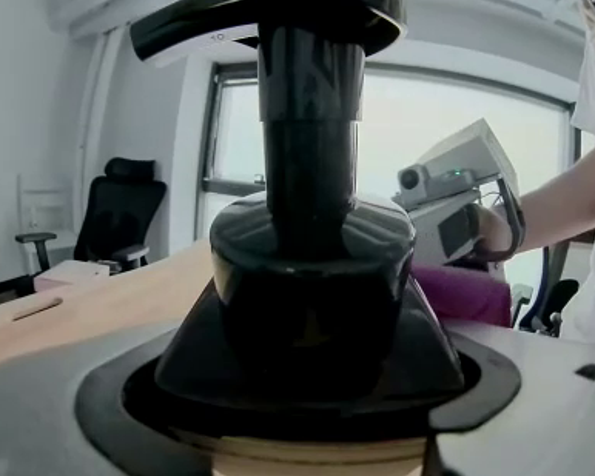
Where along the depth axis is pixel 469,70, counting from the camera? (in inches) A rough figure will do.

37 in.

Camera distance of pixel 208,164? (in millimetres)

1499 mm.

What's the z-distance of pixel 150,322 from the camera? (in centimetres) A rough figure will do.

37 cm.

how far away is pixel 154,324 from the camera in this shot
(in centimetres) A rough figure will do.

37 cm.

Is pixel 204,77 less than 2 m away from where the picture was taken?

Yep.

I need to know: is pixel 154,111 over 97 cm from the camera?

Yep.

